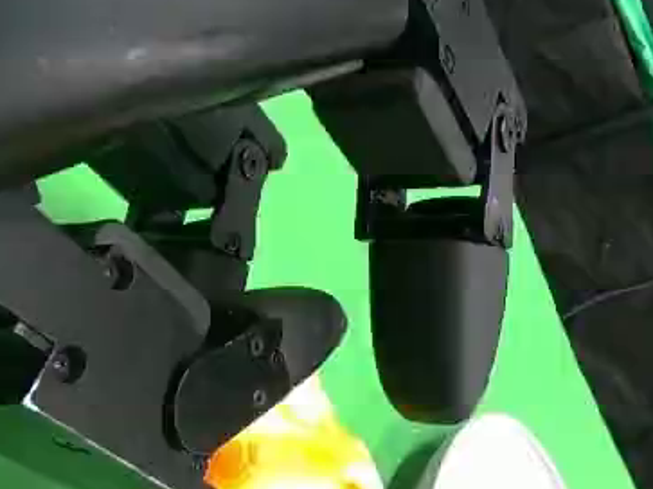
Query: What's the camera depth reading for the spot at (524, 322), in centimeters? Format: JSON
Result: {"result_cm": 48.3}
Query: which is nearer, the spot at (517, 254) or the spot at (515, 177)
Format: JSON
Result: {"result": "spot at (517, 254)"}
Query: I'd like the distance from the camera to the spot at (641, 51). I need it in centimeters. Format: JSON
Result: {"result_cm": 88.7}
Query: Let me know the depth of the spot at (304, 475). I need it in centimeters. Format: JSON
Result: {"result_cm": 17.5}
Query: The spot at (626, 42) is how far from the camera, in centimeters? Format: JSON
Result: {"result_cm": 88.3}
